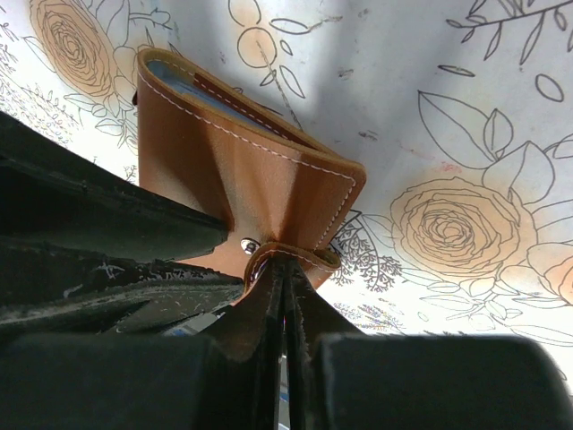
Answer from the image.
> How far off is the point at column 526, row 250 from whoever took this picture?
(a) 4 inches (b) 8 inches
a
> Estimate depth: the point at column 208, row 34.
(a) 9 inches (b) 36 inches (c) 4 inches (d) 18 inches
c
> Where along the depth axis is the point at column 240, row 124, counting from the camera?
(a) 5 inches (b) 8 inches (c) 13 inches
a
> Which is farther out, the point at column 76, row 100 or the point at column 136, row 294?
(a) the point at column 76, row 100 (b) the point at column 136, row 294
a
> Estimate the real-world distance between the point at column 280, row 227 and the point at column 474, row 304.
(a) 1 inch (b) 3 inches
b
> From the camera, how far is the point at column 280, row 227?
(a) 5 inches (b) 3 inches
a
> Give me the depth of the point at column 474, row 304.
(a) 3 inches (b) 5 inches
b
